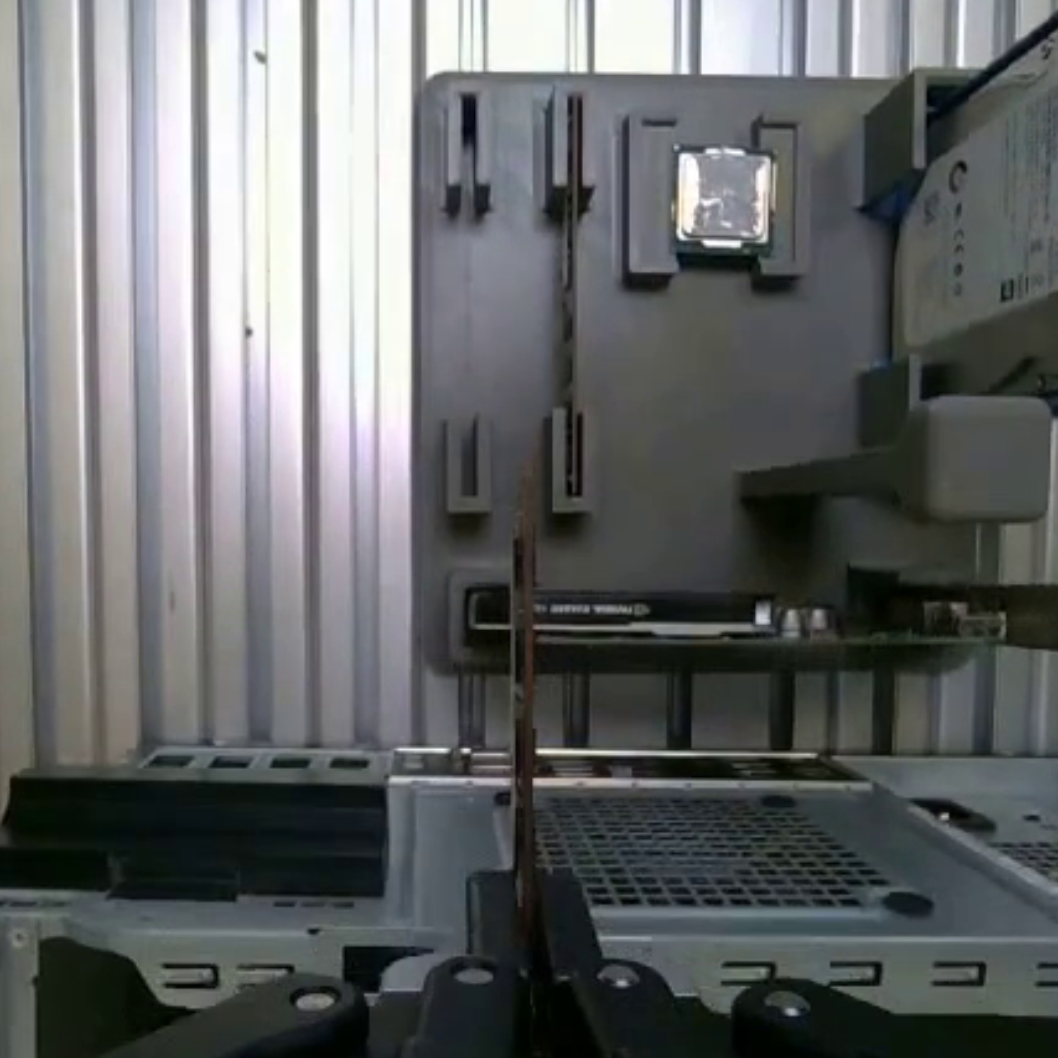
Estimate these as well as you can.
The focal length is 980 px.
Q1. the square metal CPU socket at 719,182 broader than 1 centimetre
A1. Yes

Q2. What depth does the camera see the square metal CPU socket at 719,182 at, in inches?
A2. Depth: 13 inches.

